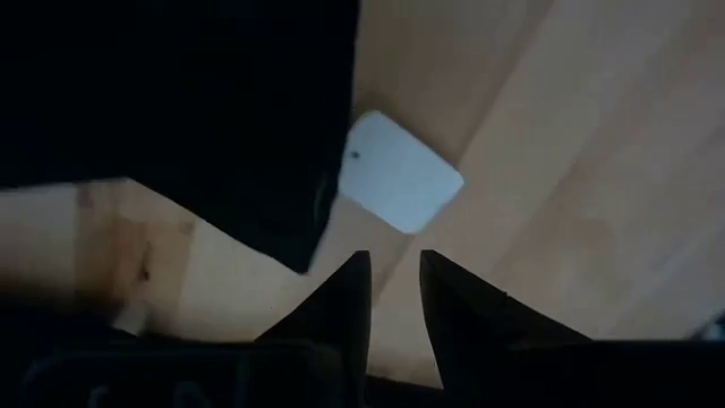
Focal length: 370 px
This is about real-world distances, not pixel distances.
Operator: Distance, the spot at pixel (334, 217) to the spot at pixel (182, 274)? Roughly is fine. Write numbers in words.
Robot: Eight centimetres.
Operator: Let me check the distance from the spot at pixel (372, 363) to the spot at pixel (206, 325). Roughly is fine. Write numbers in words.
Robot: Ten centimetres.
Operator: which one is more distant the spot at pixel (189, 257) or the spot at pixel (401, 355)
Robot: The spot at pixel (401, 355).
Operator: Give the depth of the spot at pixel (359, 351) relative to the camera. Roughly is fine. Write numbers in words.
Robot: Seven centimetres.
